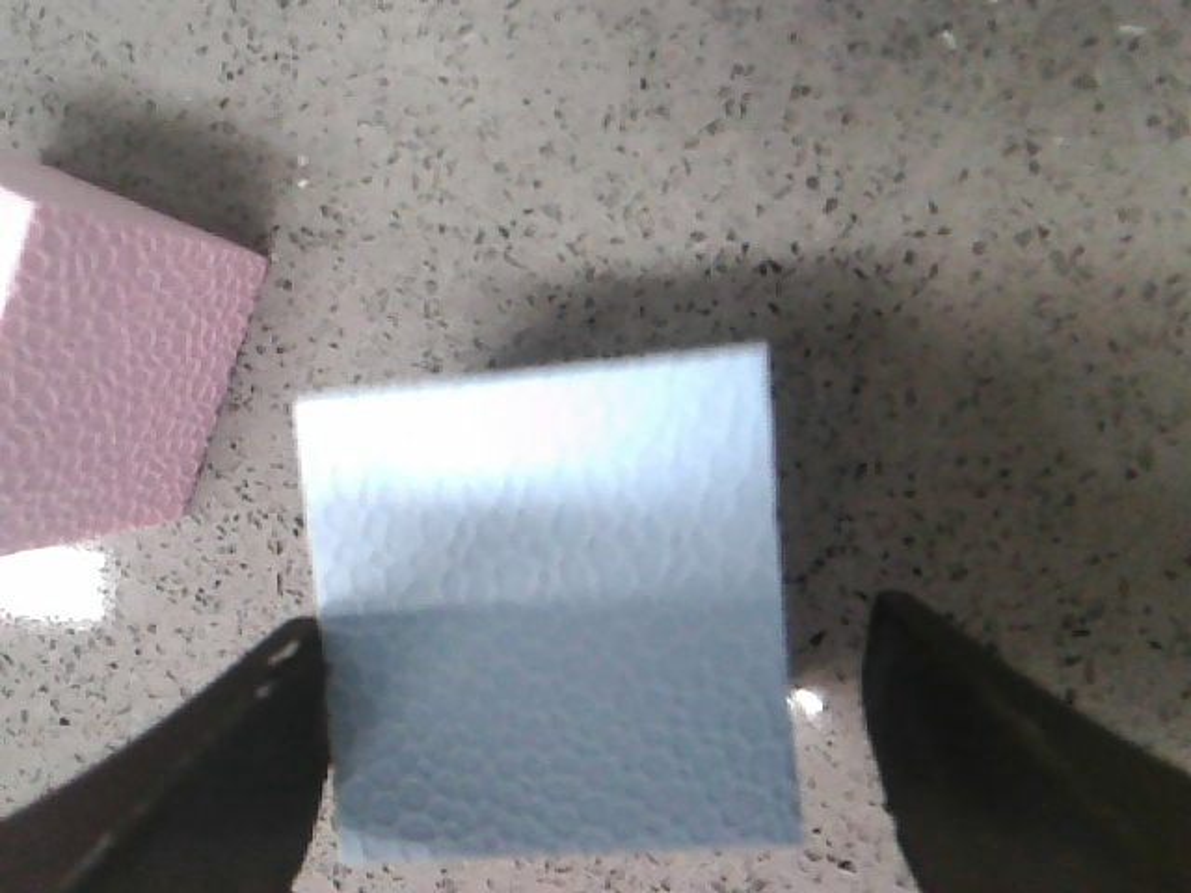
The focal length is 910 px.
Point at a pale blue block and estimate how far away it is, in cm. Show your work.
Pixel: (548, 575)
Endpoints: (530, 371), (562, 850)
Span in pixels = sqrt((562 - 530)**2 + (850 - 371)**2) = 480 px
Actual span ~ 5.9 cm
Depth = focal length * actual span / span in pixels = 910 * 5.9 / 480 = 11.2 cm
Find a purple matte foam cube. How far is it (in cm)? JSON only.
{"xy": [125, 302], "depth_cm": 15.7}
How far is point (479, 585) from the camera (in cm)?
11.2
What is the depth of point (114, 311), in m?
0.155
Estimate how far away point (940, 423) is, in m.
0.162
